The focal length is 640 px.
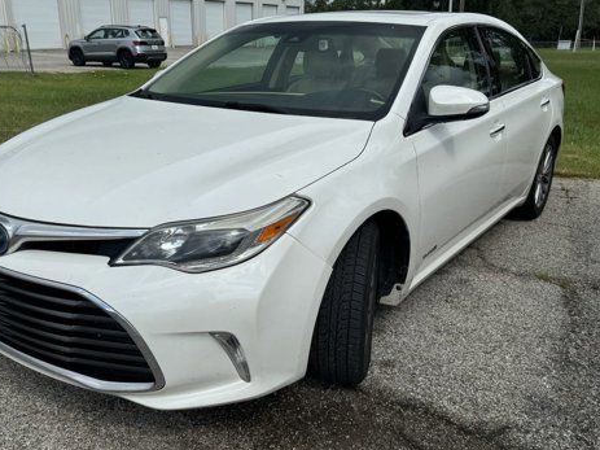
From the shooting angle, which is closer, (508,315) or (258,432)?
(258,432)

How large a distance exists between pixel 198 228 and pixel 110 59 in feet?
81.8

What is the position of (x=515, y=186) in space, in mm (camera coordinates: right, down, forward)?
(1444, -259, 4410)

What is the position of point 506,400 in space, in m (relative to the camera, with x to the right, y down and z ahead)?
(0.86, 0.73, 2.70)

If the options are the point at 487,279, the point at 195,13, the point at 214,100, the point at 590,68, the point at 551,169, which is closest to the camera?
the point at 214,100

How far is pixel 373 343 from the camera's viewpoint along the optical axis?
10.4 feet

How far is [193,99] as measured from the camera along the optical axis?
3.48 meters

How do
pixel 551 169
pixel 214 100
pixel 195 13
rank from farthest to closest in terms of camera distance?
pixel 195 13, pixel 551 169, pixel 214 100

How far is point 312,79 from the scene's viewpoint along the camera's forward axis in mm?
3381

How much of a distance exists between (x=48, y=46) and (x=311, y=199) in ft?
132

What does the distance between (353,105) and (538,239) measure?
2.47m

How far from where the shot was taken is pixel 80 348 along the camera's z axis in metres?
2.12

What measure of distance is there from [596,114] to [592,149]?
4128mm

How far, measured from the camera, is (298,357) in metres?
2.24

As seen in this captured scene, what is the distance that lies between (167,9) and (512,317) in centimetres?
4598

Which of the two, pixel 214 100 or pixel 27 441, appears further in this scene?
pixel 214 100

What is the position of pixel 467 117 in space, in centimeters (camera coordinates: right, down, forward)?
(78, -50, 306)

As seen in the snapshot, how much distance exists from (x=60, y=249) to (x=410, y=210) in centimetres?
146

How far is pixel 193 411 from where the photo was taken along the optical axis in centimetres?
253

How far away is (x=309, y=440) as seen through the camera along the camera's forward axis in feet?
7.80

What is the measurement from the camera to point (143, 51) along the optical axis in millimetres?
24737

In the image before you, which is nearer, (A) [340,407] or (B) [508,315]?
(A) [340,407]

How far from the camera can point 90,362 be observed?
2.13 metres
